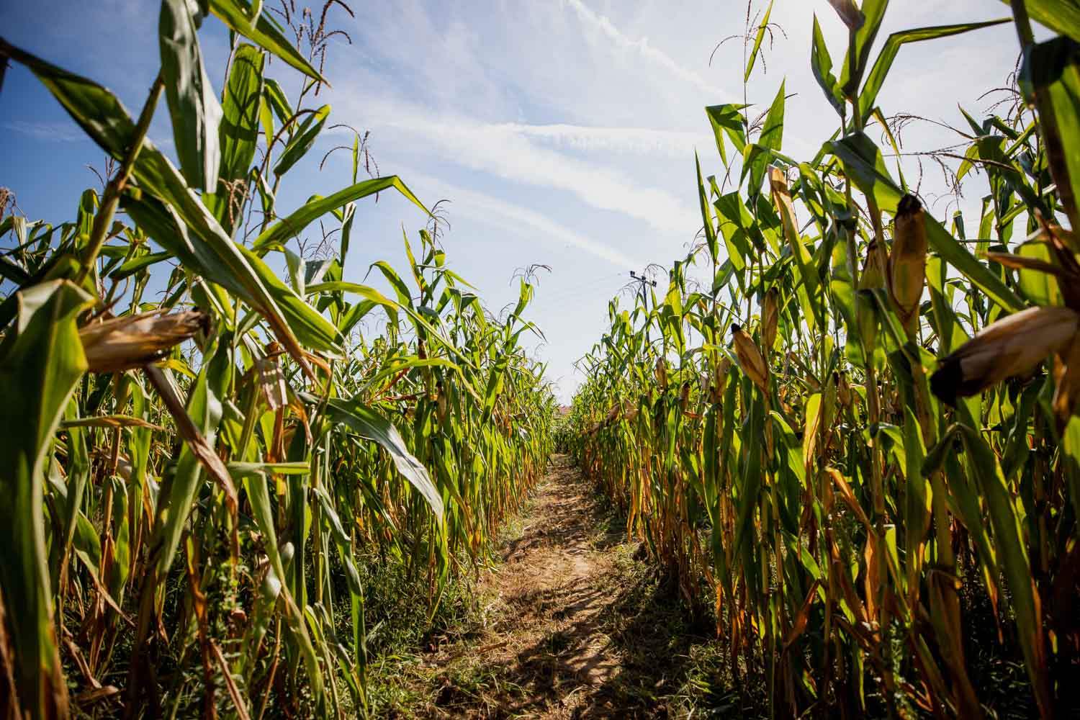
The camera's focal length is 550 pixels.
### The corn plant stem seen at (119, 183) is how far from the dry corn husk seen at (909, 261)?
124.1 cm

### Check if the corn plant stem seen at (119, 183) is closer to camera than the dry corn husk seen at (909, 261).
Yep

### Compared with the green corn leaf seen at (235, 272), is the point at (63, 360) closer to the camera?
Yep

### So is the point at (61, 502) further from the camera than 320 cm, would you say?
Nope

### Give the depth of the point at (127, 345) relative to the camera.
76.8 cm

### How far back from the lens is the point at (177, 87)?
82.4 cm

